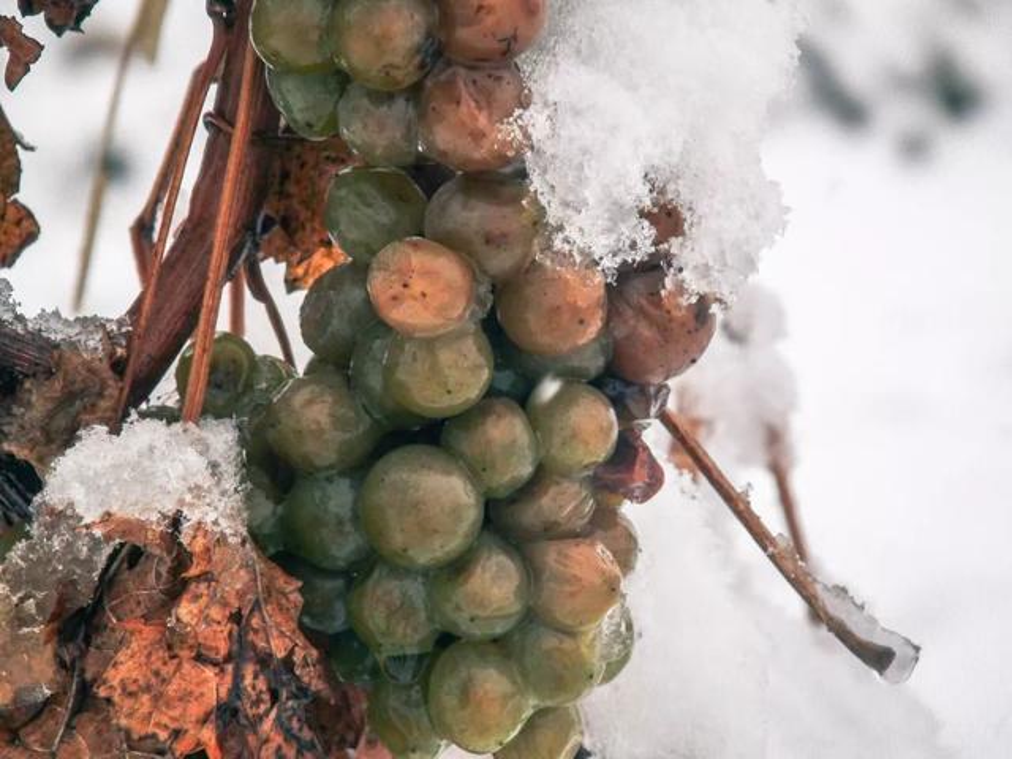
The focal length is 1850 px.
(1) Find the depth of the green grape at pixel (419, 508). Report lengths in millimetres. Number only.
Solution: 201
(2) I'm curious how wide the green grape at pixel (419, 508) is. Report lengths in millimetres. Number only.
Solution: 14
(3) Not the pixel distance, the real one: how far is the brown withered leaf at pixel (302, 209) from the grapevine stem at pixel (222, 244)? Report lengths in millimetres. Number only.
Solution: 31
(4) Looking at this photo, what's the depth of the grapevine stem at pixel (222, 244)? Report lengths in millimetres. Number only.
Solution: 220
